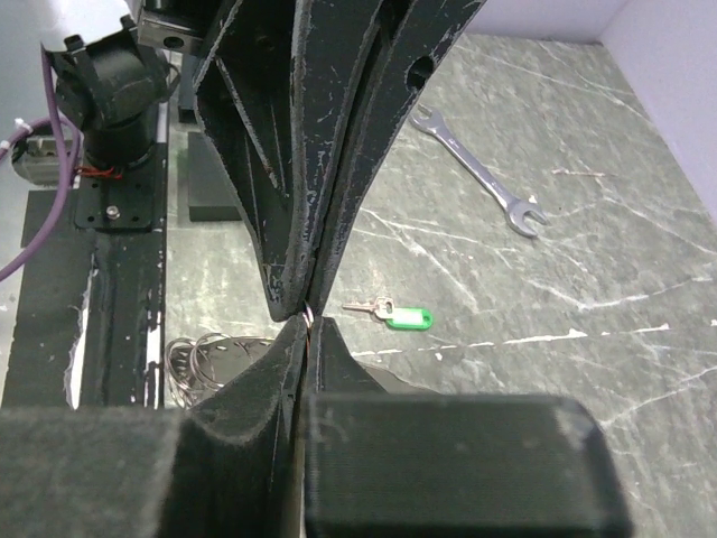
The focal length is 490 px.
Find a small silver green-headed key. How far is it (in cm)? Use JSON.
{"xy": [401, 318], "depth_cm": 48.3}
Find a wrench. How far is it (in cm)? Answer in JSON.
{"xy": [427, 122], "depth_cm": 62.9}
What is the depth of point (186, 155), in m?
0.533
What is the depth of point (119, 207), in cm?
47.4
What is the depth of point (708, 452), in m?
0.479
